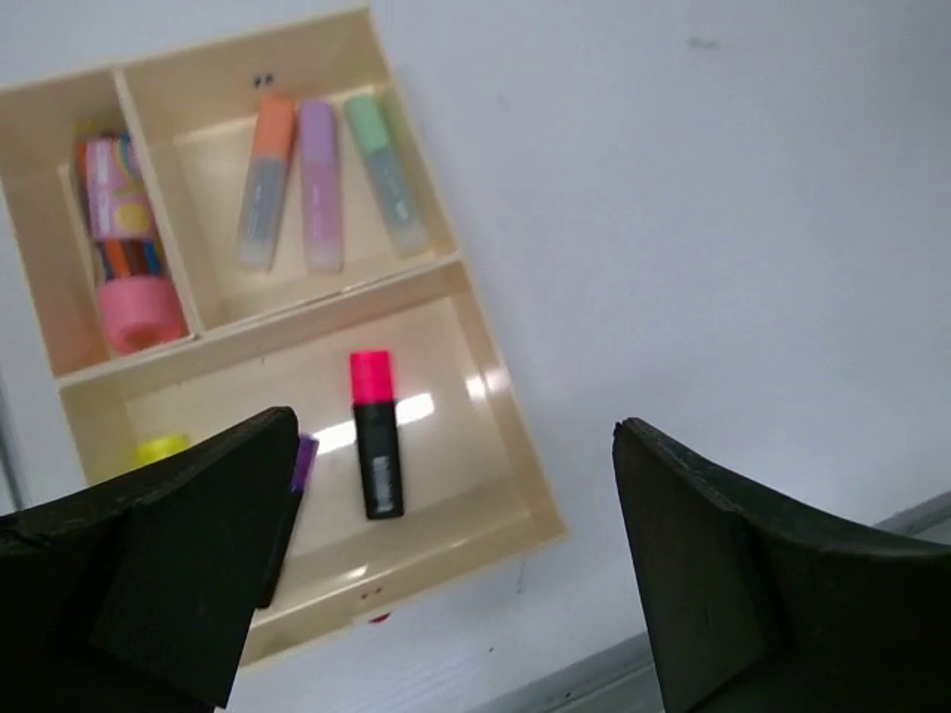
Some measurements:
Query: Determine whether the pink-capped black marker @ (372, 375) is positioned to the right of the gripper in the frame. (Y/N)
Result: N.
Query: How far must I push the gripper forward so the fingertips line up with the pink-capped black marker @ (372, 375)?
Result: Around 5.6 inches forward.
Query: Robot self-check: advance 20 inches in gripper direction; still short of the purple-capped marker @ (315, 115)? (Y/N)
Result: N.
